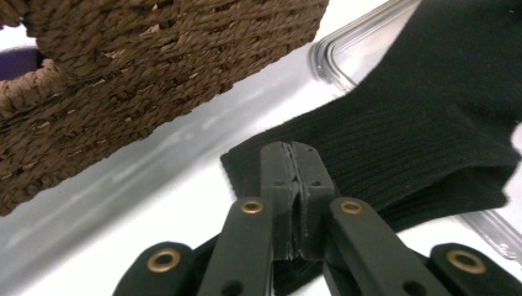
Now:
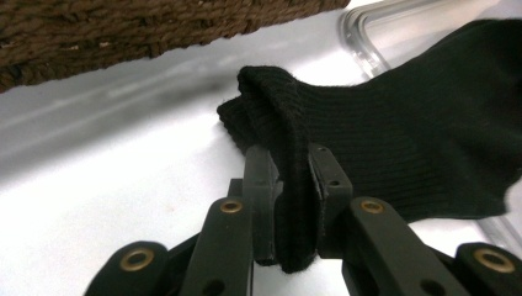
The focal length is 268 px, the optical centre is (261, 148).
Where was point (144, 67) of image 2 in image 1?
[140, 146]
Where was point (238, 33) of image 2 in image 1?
[215, 95]
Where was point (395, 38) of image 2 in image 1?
[368, 56]
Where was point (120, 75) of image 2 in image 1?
[120, 160]
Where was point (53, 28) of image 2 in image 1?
[59, 146]
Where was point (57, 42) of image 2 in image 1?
[64, 153]
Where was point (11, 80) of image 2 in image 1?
[35, 189]
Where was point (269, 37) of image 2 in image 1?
[244, 90]
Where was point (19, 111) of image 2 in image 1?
[46, 212]
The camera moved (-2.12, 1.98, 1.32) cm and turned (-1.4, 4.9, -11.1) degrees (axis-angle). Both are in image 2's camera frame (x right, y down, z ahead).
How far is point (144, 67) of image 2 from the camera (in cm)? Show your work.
In image 1: (140, 146)
Lens distortion: small
Without the rotation = (140, 146) rotated by (1.4, -4.9, 11.1) degrees = (115, 113)
Parallax in y = 113 - 67 = 46 px
Pixels from centre = 113 - 148 = -35 px
Depth = (focal length * move down - pixels from centre * move ahead) / parallax = (268 * 1.98 - (-35) * 1.32) / 46 = (530.64 - (-46.2)) / 46 = 576.84 / 46 = 12.5 cm
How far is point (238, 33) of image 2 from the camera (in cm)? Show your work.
In image 1: (215, 95)
Lens distortion: small
Without the rotation = (215, 95) rotated by (1.4, -4.9, 11.1) degrees = (203, 77)
Parallax in y = 77 - 33 = 44 px
Pixels from centre = 77 - 148 = -71 px
Depth = (focal length * move down - pixels from centre * move ahead) / parallax = (268 * 1.98 - (-71) * 1.32) / 44 = (530.64 - (-93.72)) / 44 = 624.36 / 44 = 14.2 cm
